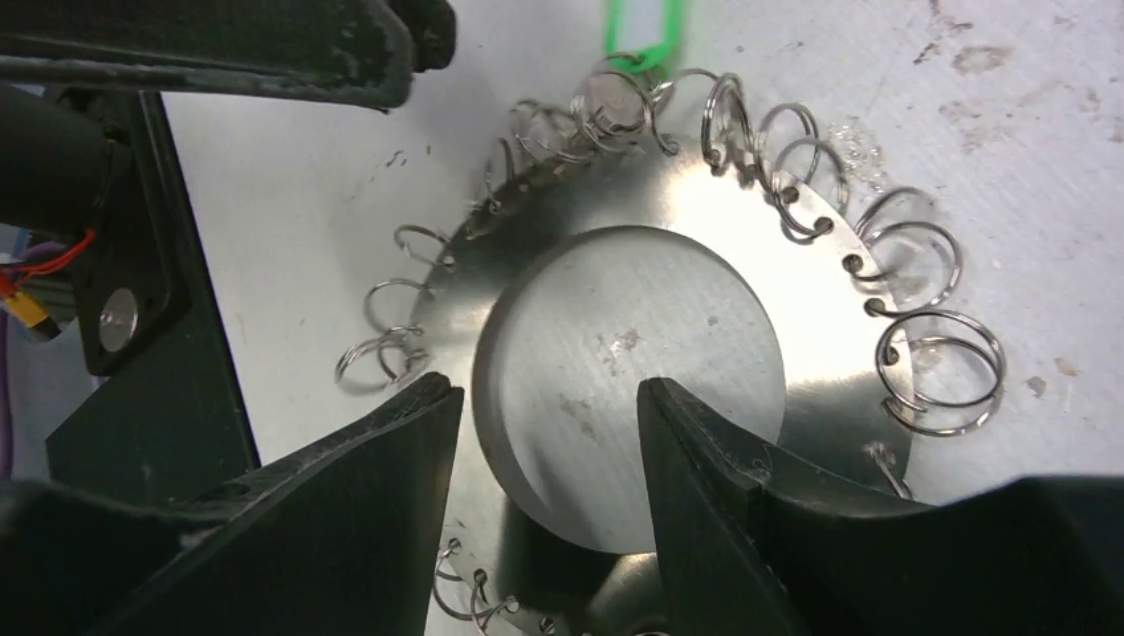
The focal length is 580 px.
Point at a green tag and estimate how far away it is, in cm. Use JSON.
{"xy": [654, 32], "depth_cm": 17.3}
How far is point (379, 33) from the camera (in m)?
0.09
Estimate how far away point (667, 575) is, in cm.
11.7
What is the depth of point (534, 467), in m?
0.17
